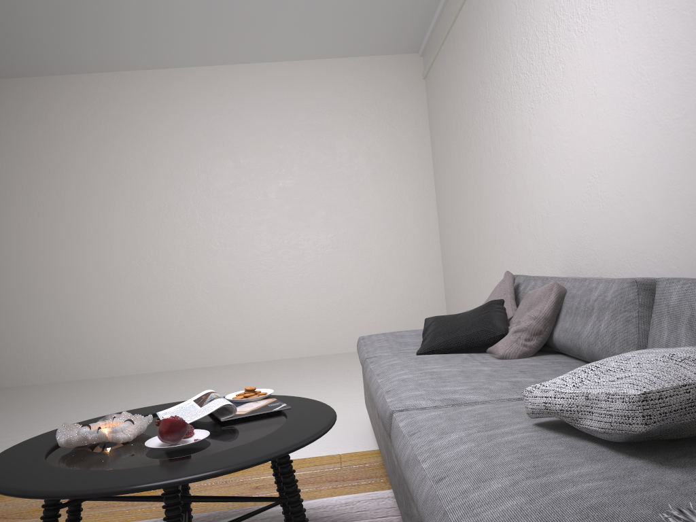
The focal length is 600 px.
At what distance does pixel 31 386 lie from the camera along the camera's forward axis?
6155 mm

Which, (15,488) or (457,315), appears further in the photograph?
(457,315)

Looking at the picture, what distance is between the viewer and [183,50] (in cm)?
599

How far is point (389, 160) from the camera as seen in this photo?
662cm

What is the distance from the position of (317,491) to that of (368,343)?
932 millimetres

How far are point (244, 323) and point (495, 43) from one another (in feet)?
12.7

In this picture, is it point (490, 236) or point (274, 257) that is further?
point (274, 257)

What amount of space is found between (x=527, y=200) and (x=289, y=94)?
11.9 feet

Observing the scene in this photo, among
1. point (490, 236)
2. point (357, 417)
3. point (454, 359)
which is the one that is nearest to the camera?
point (454, 359)

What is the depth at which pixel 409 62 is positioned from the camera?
6.66m

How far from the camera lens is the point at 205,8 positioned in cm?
513

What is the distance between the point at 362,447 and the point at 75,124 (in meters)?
5.16

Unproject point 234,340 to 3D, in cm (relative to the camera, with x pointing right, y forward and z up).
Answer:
(-147, 644, -85)

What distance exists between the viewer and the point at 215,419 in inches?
74.0

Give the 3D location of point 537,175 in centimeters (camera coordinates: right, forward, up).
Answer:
(98, 358, 51)

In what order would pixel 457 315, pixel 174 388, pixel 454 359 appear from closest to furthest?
pixel 454 359 → pixel 457 315 → pixel 174 388

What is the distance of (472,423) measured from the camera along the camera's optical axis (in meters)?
1.49

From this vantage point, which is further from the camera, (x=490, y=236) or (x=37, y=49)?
(x=37, y=49)

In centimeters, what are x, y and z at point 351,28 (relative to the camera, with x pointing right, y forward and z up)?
(-20, 582, 226)

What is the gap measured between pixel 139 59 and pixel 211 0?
1.53m

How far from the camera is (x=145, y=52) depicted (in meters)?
5.96

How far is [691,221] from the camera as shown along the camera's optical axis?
7.02ft

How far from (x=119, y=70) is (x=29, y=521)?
522 cm
